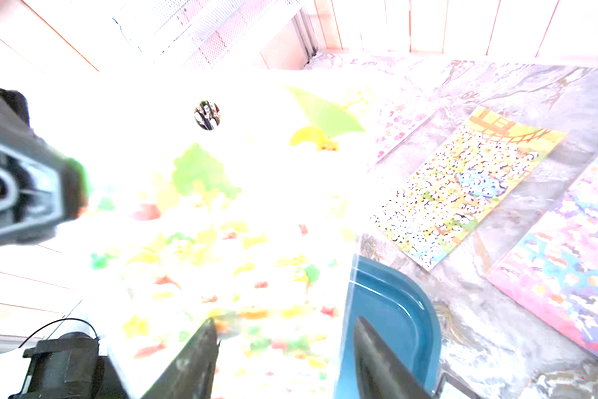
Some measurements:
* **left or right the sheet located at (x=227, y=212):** Left
